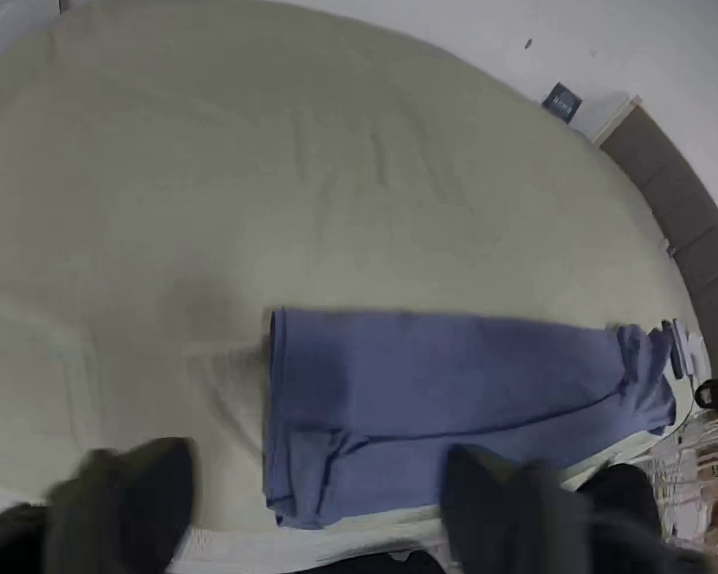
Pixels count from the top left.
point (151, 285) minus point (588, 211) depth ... -40.4 cm
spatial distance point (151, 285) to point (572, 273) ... 55.7 cm
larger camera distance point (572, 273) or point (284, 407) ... point (572, 273)
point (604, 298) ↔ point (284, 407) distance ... 56.0 cm
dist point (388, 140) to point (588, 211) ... 52.6 cm
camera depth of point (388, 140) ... 41.0 cm
